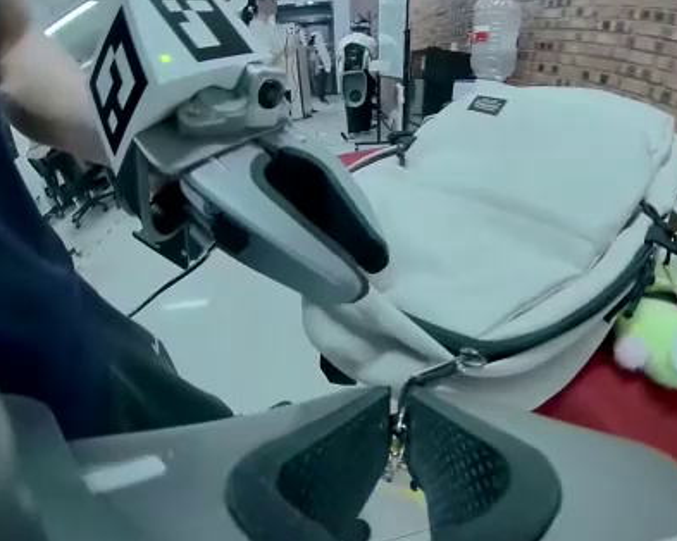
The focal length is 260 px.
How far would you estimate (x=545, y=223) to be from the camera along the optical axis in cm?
15.5

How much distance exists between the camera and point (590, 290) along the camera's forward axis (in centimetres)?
11.6

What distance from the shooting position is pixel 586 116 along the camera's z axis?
0.535 ft

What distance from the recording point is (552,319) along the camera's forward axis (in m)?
0.118

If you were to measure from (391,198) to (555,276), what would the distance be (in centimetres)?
16.6

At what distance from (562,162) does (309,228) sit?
0.226 meters

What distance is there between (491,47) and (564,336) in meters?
1.468

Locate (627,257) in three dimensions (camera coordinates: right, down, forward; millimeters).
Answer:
(199, -7, 111)

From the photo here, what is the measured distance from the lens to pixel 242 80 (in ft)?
0.404

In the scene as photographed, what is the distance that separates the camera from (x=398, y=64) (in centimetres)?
138.0

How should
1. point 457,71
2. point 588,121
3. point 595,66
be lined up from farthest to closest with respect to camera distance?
point 457,71
point 595,66
point 588,121

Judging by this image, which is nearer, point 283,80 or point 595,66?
point 283,80

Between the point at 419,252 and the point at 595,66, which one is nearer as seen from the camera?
the point at 419,252

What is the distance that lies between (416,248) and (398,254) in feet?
0.047

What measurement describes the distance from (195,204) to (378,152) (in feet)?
0.869

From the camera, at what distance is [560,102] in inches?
7.45

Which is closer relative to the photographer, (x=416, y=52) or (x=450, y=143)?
(x=450, y=143)

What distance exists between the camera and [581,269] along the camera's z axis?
0.127m

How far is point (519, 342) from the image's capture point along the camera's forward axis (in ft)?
0.390

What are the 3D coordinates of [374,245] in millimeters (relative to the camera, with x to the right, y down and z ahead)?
(23, -16, 163)

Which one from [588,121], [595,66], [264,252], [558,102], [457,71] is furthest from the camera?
[457,71]

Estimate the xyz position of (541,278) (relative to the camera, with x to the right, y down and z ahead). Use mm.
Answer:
(131, 6, 136)

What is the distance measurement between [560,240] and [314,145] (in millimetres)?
191
